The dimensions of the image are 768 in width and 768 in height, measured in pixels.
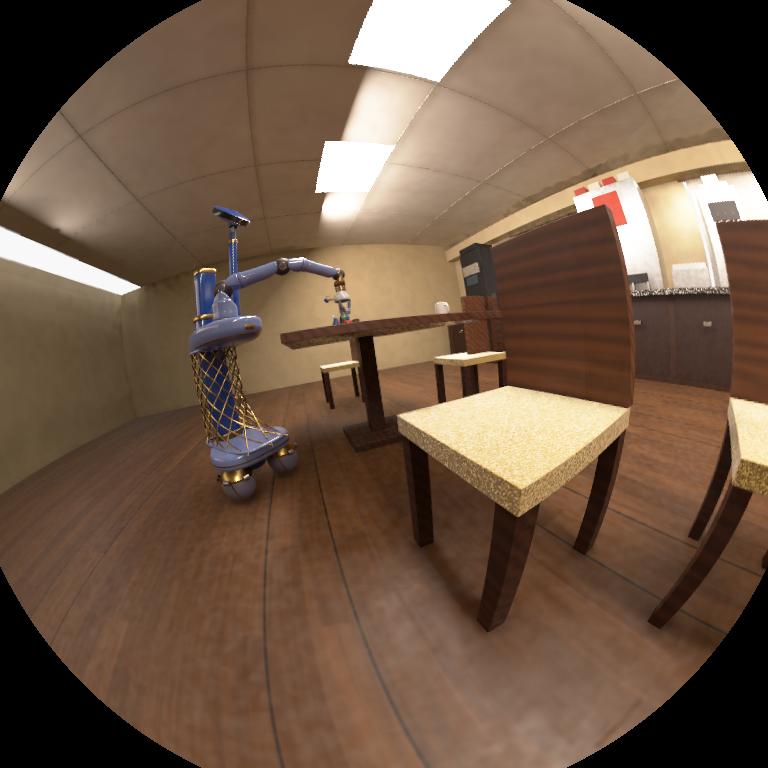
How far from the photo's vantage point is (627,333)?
1.242ft

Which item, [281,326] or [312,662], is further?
[281,326]

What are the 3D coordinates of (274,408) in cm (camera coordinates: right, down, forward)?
(-146.6, 32.8, 320.9)

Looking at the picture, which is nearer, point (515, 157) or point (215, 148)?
point (215, 148)

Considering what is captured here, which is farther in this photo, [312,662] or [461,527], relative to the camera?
[461,527]

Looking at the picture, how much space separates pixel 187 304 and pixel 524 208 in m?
7.17

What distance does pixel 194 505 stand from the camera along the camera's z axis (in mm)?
995

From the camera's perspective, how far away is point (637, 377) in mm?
1901

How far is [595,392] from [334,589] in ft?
2.93

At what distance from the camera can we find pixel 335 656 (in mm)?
344

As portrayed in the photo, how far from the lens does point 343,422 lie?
7.335ft

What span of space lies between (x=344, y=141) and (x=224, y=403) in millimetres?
2886

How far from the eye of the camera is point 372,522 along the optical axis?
2.903 ft

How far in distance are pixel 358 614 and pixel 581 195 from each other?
4196 mm

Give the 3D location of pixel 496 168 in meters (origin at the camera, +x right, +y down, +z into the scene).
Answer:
(1.590, -3.046, 2.463)

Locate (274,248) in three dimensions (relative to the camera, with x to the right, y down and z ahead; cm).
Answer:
(-231.0, -285.9, 454.6)

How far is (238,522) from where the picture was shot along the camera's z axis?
2.932ft

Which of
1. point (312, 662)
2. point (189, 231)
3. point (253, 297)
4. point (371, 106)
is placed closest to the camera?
point (312, 662)

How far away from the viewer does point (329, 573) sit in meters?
0.64

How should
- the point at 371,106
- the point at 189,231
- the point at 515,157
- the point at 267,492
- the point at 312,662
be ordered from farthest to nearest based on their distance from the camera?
the point at 189,231, the point at 515,157, the point at 371,106, the point at 267,492, the point at 312,662

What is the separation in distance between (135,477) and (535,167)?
5721 millimetres

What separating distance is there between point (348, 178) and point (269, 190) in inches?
42.90

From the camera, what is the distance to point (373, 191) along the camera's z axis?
10.226ft
